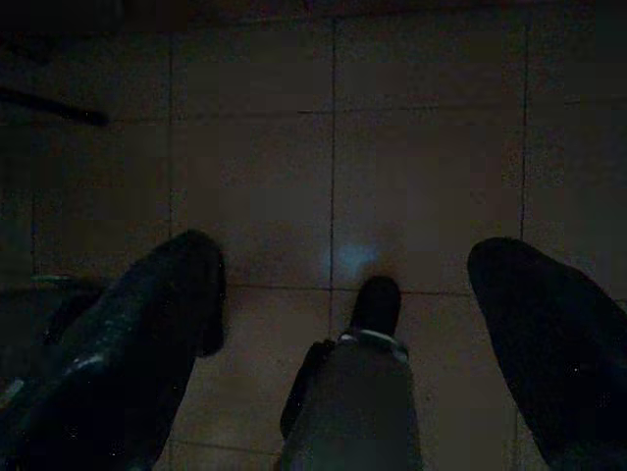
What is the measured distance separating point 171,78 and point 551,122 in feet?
2.04

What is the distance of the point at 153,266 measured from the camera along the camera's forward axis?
77 millimetres

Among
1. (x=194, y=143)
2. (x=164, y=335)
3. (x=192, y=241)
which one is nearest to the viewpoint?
(x=164, y=335)

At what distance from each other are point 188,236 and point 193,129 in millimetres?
647

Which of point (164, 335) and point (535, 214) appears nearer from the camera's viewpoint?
point (164, 335)

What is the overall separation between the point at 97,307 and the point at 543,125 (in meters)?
0.67

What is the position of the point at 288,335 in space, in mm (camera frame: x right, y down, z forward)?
(-41, 164, 660)

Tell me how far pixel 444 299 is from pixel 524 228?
16.0 cm

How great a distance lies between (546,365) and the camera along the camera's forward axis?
0.228ft

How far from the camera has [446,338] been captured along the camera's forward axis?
2.020ft

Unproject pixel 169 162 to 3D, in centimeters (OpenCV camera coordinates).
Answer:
(-25.3, -12.9, 69.6)

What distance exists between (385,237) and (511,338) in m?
0.56

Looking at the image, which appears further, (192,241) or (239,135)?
(239,135)

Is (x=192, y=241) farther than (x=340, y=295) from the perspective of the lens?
No

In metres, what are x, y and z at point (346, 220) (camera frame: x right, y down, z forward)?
(0.054, -0.025, 0.642)

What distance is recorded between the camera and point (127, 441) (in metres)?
0.06

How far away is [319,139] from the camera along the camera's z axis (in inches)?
25.48

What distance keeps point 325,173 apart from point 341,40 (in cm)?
21.6

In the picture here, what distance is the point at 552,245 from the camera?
0.59 metres

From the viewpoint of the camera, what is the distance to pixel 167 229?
2.286ft

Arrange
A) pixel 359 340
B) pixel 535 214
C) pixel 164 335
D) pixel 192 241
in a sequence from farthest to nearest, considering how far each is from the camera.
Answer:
pixel 535 214 > pixel 359 340 > pixel 192 241 > pixel 164 335

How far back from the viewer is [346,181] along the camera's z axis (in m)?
0.64

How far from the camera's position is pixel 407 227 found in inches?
24.58
